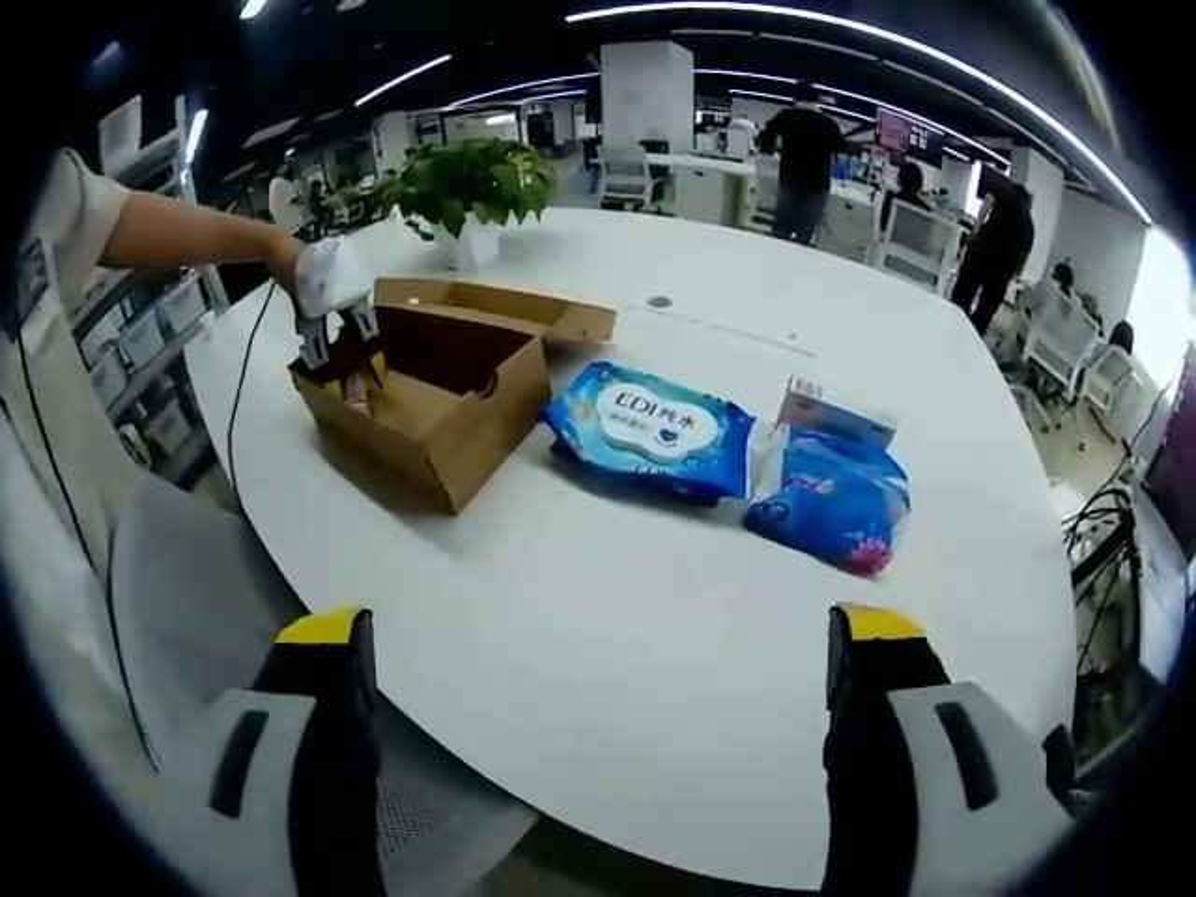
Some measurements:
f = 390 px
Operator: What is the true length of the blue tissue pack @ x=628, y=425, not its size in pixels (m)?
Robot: I'd guess 0.174 meters.
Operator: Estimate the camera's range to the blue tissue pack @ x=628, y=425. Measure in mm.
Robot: It's about 338 millimeters away.
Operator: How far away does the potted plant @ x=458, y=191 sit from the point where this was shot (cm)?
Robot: About 60.4 centimeters.
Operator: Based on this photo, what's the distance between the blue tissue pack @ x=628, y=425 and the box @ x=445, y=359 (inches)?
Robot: Somewhere around 9.7 inches.
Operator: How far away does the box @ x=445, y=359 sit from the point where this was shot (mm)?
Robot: It's 438 millimeters away.
